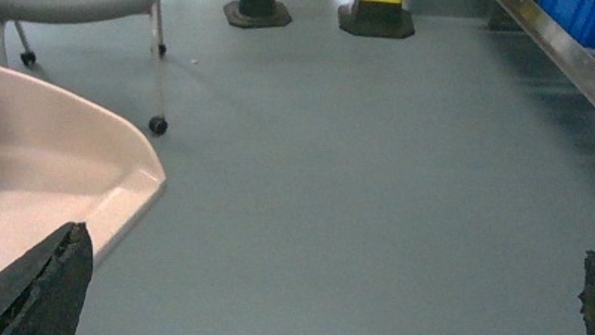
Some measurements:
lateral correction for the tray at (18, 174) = left
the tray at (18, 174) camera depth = 33 cm
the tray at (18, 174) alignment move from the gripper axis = 16 cm left, then 13 cm down
